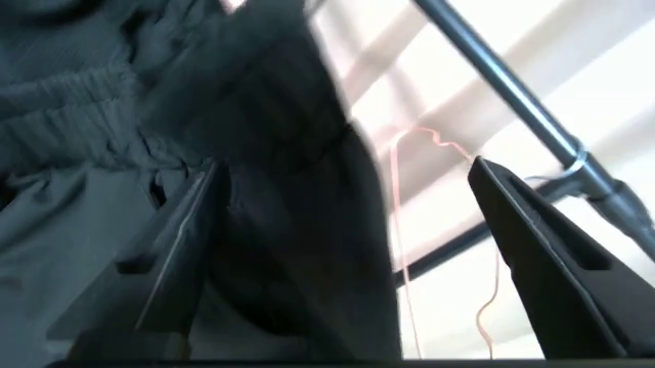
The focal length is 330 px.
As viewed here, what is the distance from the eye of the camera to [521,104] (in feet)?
1.279

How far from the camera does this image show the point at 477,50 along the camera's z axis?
0.390 m

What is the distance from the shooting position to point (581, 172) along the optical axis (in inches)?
14.88

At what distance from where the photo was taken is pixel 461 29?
39.0 centimetres

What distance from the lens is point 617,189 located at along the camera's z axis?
14.58 inches
